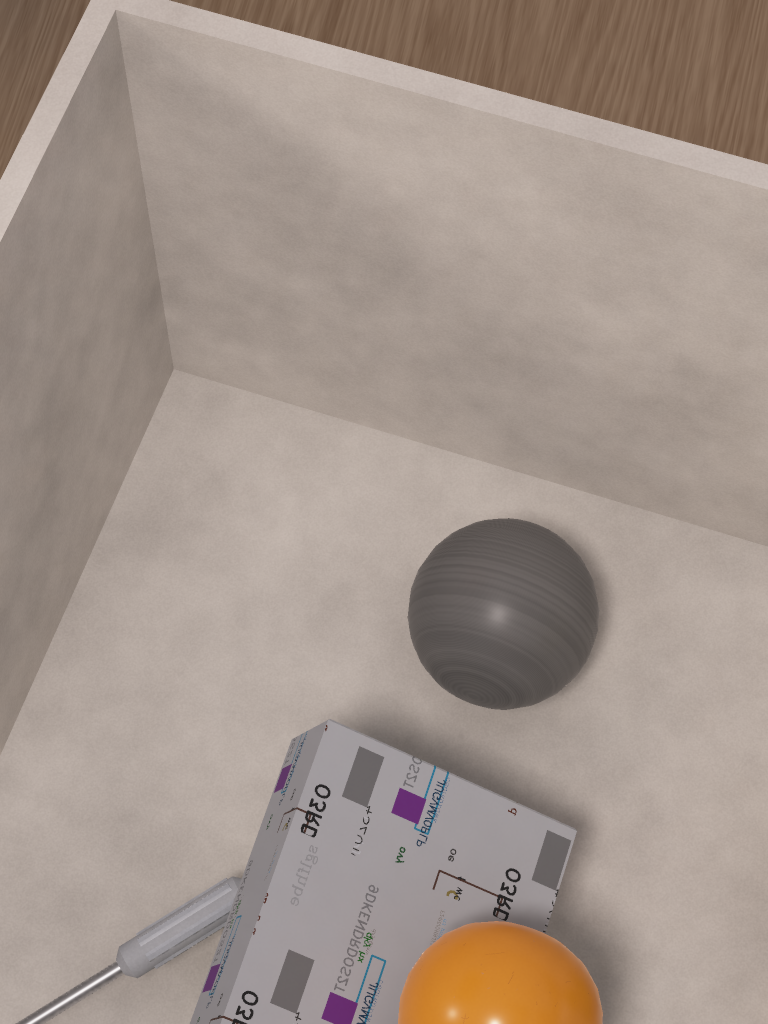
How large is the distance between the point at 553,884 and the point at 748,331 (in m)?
0.189

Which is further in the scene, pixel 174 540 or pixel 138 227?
pixel 174 540

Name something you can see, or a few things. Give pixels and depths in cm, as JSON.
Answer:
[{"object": "ball", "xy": [503, 613], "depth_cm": 90.1}]

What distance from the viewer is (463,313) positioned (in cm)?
91.4

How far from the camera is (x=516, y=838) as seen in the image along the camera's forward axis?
0.855 metres

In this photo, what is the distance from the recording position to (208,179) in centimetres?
89.5

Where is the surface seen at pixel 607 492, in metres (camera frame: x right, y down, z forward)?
(0.083, -0.007, 0.988)

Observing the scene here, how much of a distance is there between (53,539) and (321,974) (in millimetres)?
199

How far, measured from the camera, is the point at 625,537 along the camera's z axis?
3.230ft

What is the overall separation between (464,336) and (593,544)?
0.105 m

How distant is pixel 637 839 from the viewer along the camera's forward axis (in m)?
0.929

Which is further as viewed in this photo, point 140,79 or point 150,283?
point 150,283

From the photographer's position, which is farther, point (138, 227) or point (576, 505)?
point (576, 505)

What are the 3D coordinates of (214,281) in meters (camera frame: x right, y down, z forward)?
(-0.060, -0.082, 0.953)

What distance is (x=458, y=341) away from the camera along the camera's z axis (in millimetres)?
931

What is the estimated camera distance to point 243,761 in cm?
94.5

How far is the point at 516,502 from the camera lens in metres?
0.992

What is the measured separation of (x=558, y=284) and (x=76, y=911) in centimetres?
27.1
